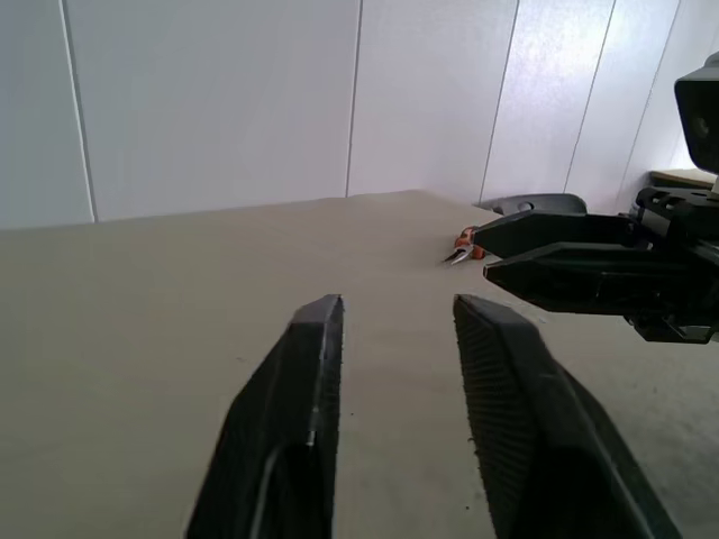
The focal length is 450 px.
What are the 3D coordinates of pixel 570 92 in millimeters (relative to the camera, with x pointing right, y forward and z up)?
(509, 1057, 428)

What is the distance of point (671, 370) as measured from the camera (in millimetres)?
343

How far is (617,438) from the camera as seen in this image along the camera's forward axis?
0.066 meters

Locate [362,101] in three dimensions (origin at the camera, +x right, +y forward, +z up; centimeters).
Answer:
(0.5, 74.8, 28.5)

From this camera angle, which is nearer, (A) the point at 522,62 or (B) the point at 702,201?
(B) the point at 702,201

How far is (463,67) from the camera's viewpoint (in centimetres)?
86.0

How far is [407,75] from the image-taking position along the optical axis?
31.01 inches

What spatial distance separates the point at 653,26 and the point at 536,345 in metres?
1.414

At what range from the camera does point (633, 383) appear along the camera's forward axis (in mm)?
319

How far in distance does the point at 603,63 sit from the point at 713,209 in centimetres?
110.7

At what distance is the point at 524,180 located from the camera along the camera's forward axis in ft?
3.558

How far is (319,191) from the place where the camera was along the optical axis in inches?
29.43

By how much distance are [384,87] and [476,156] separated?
29.3cm

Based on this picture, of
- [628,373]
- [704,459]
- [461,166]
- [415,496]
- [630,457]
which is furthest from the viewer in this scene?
[461,166]

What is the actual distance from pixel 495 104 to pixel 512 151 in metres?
0.127

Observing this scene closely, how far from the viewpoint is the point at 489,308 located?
91 mm

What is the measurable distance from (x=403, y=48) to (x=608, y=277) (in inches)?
28.09

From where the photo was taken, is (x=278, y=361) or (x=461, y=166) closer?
(x=278, y=361)

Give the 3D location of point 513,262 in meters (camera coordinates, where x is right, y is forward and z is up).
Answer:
(0.059, 0.169, 0.003)

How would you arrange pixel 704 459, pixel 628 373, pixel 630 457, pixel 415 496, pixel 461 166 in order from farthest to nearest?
pixel 461 166
pixel 628 373
pixel 704 459
pixel 415 496
pixel 630 457

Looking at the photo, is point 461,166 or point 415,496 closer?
point 415,496

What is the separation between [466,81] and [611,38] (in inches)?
18.42

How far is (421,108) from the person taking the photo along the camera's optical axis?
829 millimetres
